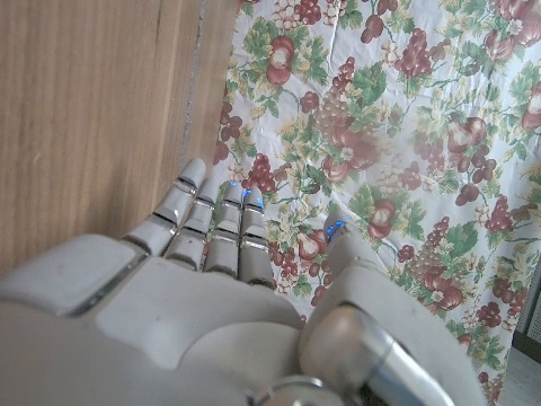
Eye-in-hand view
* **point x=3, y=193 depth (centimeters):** 9.6
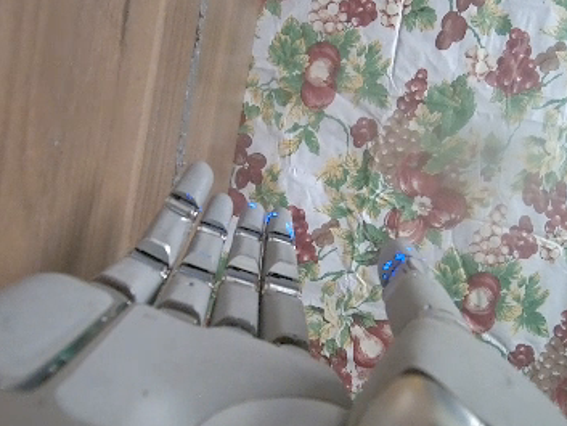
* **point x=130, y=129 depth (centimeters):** 22.0
